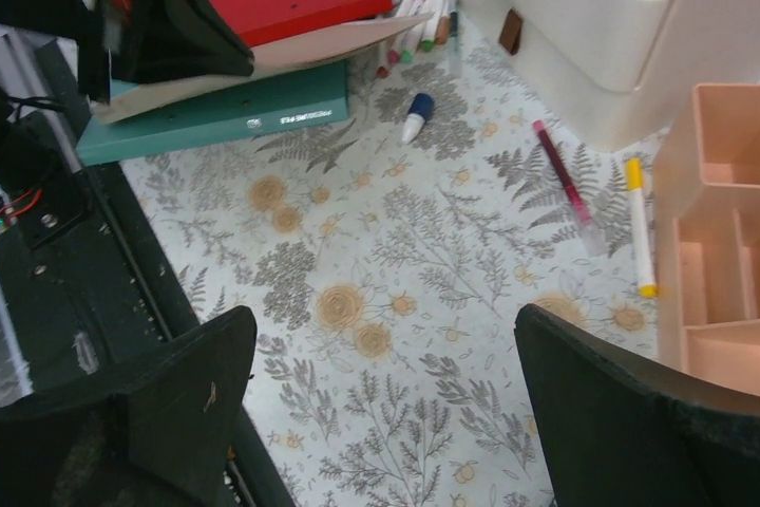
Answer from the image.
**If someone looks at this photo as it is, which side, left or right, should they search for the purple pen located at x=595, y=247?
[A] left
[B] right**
B

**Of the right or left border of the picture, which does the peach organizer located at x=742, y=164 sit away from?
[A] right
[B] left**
B

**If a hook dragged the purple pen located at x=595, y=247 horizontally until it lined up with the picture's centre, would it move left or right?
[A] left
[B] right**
A

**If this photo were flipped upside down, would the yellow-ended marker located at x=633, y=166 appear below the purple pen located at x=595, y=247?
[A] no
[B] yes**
B

